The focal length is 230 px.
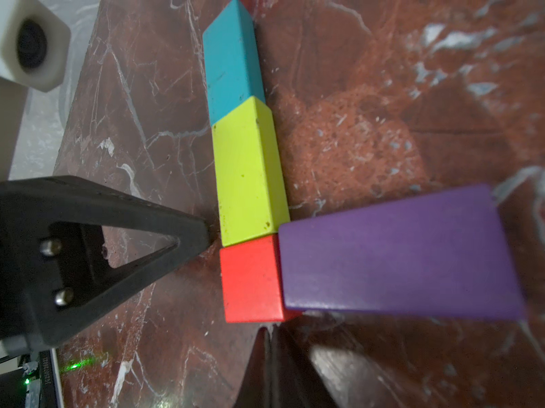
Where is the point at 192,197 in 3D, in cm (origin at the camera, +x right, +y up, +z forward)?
(-5.2, 0.4, 14.6)

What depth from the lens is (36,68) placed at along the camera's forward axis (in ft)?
0.325

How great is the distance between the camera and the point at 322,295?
74mm

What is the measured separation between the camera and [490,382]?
6.1 cm

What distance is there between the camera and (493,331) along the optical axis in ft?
0.202

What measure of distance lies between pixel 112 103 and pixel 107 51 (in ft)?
0.295

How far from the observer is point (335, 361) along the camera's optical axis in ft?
0.274

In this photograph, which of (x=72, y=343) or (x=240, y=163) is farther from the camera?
(x=72, y=343)

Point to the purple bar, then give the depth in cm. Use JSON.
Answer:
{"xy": [398, 255], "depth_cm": 6.3}

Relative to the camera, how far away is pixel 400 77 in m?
0.083

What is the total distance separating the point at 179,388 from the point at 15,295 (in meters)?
0.091

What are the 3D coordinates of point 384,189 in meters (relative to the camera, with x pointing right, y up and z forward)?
(0.039, 0.005, 0.081)

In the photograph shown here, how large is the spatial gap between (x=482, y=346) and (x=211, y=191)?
0.126 metres

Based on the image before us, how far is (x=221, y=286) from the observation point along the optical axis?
0.122m

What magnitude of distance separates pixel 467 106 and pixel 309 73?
0.062 m

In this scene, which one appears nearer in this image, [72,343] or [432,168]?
[432,168]

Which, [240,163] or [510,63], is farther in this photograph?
[240,163]

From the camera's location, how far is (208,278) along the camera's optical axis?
0.128 m
